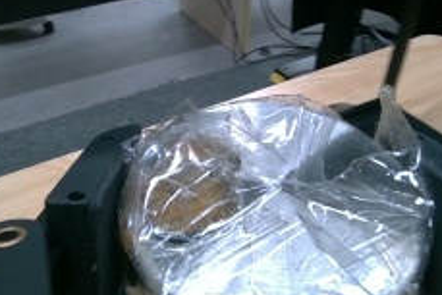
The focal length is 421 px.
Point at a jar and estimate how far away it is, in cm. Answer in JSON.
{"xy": [267, 187], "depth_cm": 7.5}
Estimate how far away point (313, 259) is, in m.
0.066
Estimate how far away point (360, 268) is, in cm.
6.5
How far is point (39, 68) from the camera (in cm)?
180.4
